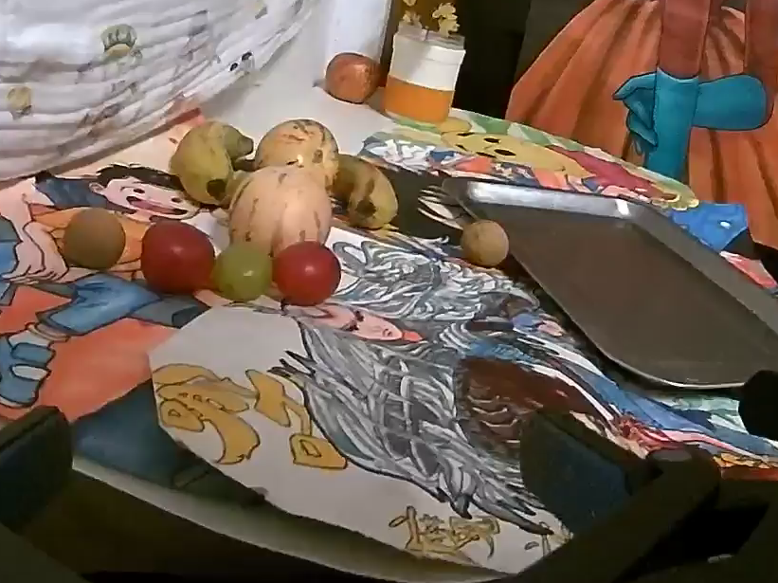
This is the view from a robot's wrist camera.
Operator: Moving the brownish-green round fruit at <97, 238> horizontally to reach the cherry tomato at <307, 272>: right or left?
(A) right (B) left
Robot: (A) right
Operator: Is the brownish-green round fruit at <97, 238> skinnier than 50 mm?
(A) Yes (B) No
Robot: (A) Yes
Operator: Is the cherry tomato at <307, 272> slimmer than 61 mm?
(A) No (B) Yes
Robot: (B) Yes
